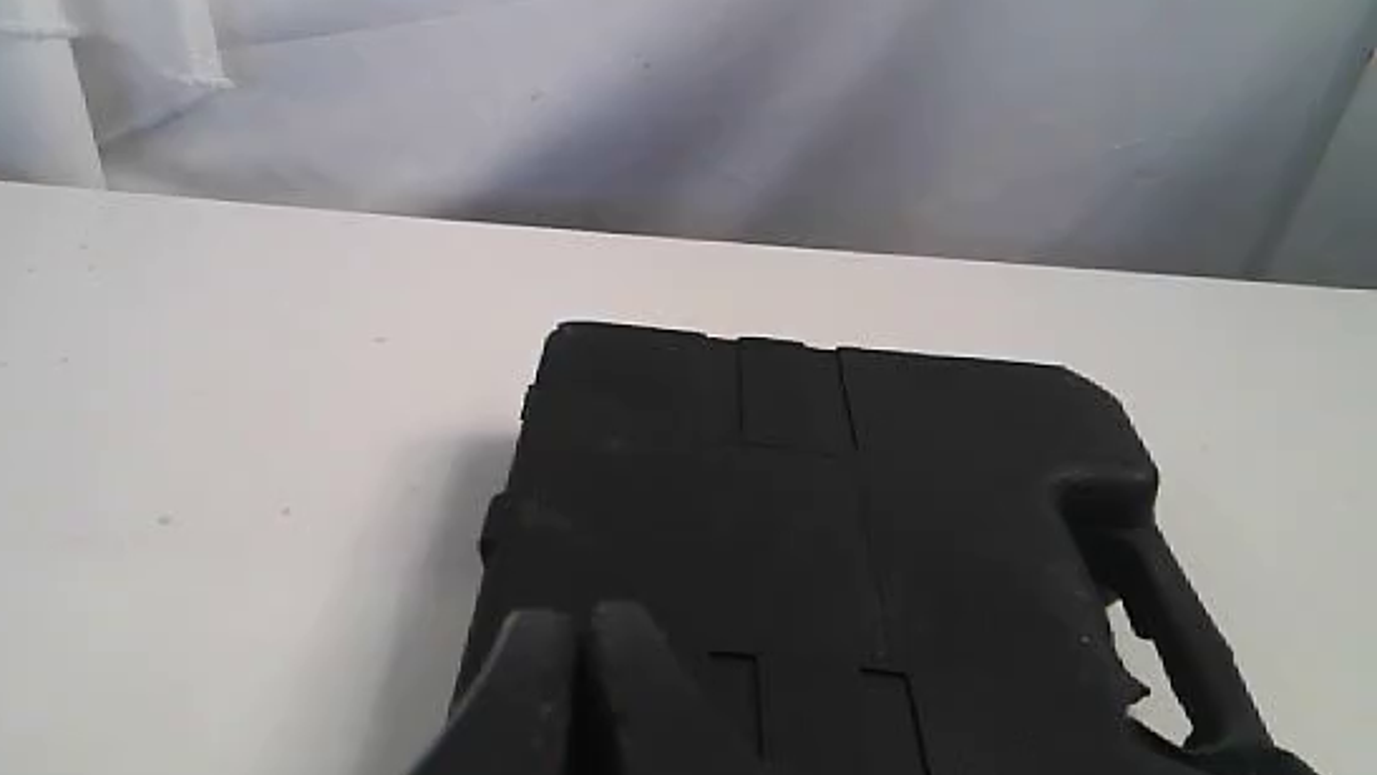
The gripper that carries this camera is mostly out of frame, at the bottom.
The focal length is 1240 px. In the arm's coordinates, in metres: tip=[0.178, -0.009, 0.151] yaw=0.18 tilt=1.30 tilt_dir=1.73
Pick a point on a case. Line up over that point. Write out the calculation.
Case: at (852, 595)
Spot straight below the gripper: below the picture
Gap right in the picture ≈ 0.083 m
Gap up in the picture ≈ 0.159 m
Picture right, in the arm's axes = (cos(yaw), sin(yaw)) = (cos(0.18), sin(0.18)) = (0.984, 0.179)
Picture up, in the arm's axes = (-sin(yaw), cos(yaw)) = (-0.179, 0.984)
Move = gap right × picture right + gap up × picture up = 0.083 × (0.984, 0.179) + 0.159 × (-0.179, 0.984) = (0.053, 0.171) m
New position = tip + move = (0.178, -0.009) + (0.053, 0.171) = (0.231, 0.162) m
Distance to move = √(0.053² + 0.171²) = 0.179 m
Lined up to begin with (within 0.02 m)? 0.179 ≥ 0.02, so no
